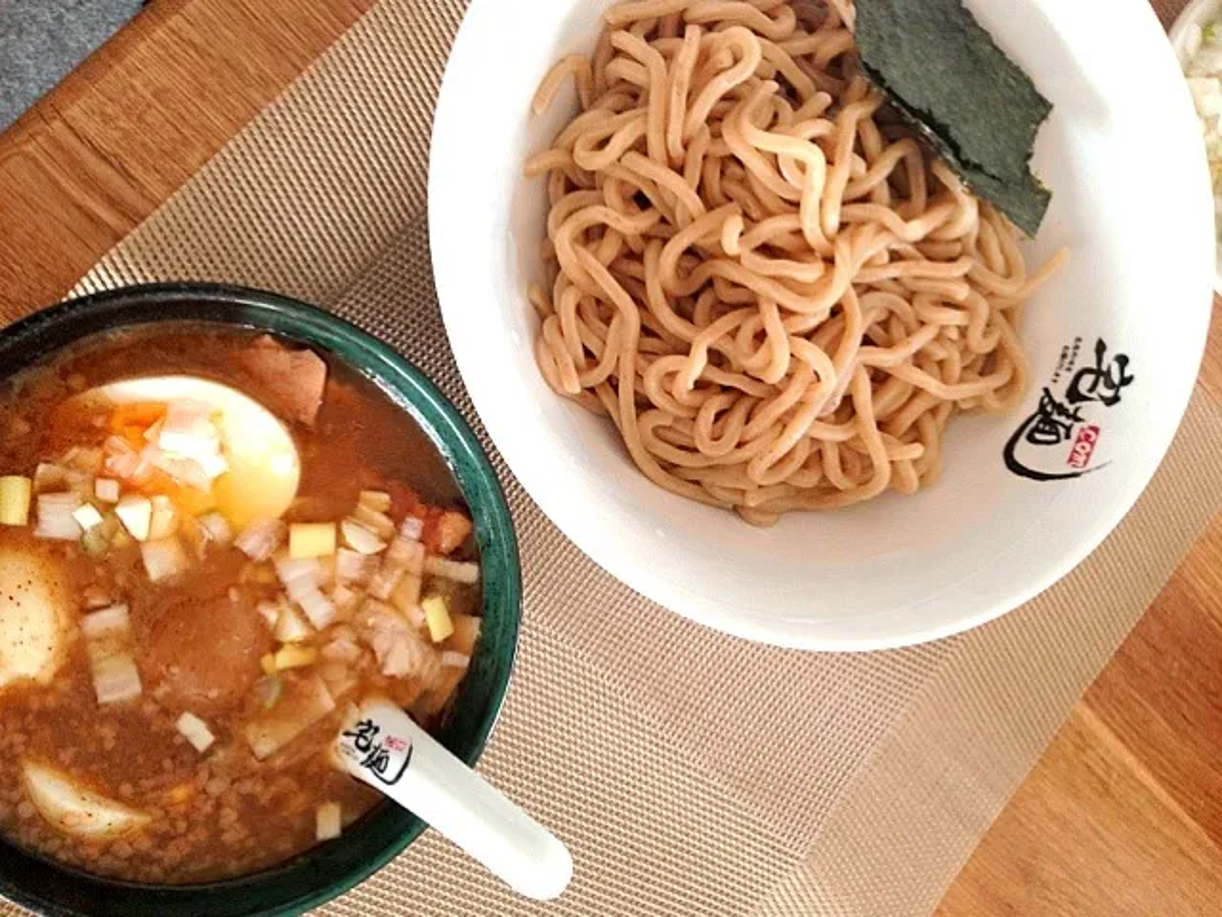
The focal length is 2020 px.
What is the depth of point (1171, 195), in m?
0.567
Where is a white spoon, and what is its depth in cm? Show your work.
Pixel: (453, 799)
Endpoints: (350, 719), (566, 885)
Span in pixels = sqrt((566 - 350)**2 + (885 - 719)**2) = 272 px
Actual span ~ 7.2 cm
Depth = focal length * actual span / span in pixels = 2020 * 7.2 / 272 = 53.5 cm
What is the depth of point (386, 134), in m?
0.616
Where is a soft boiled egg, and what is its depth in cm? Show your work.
Pixel: (239, 438)
Endpoints: (147, 377), (294, 497)
Span in pixels = sqrt((294 - 147)**2 + (497 - 377)**2) = 190 px
Actual span ~ 5.5 cm
Depth = focal length * actual span / span in pixels = 2020 * 5.5 / 190 = 58.5 cm
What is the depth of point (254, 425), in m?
0.583
